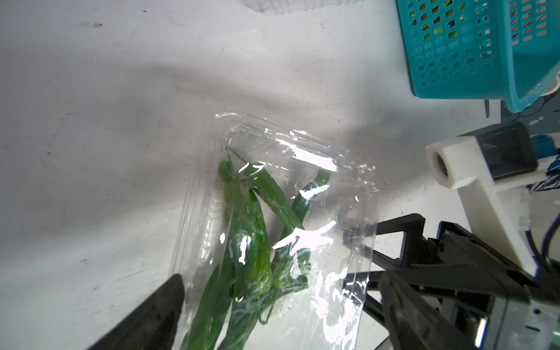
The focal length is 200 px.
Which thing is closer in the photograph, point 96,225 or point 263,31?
point 96,225

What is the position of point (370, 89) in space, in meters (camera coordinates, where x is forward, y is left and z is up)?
(0.245, -0.114, 0.096)

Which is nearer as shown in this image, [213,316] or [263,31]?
[213,316]

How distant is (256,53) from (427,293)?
8.03 inches

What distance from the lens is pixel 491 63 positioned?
7.89 inches

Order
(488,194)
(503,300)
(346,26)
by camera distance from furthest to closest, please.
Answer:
(346,26) → (488,194) → (503,300)

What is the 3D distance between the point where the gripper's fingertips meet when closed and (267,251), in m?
0.057

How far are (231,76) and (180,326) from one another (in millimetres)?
189

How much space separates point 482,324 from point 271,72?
21.0cm

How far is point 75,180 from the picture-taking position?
12.0 cm

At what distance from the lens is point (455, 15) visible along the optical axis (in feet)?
0.697

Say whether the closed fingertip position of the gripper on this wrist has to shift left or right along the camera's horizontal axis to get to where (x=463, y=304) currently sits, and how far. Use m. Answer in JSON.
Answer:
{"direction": "right", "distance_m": 0.100}

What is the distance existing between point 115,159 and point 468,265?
234 millimetres

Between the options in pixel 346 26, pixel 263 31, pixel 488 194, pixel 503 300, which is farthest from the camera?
pixel 346 26

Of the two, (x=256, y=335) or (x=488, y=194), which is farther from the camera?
(x=256, y=335)

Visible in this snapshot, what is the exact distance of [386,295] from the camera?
0.297ft

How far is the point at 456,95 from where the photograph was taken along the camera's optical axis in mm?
242

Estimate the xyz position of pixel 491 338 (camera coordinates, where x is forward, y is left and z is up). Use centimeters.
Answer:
(10.1, -10.9, -8.0)

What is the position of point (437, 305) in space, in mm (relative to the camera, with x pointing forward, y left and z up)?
(120, -97, -77)

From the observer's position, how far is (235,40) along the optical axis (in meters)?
0.162

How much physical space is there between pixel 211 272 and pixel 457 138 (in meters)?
0.205

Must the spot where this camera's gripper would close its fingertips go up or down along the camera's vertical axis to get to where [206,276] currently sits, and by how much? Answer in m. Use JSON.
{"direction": "down", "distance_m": 0.030}

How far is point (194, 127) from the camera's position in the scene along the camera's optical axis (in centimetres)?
15.1

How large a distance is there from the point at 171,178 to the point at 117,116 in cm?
4.9

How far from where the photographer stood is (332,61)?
0.697 ft

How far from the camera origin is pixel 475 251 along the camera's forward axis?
13.6 cm

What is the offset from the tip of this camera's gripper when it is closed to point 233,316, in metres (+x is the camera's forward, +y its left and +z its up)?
(0.048, 0.034, -0.048)
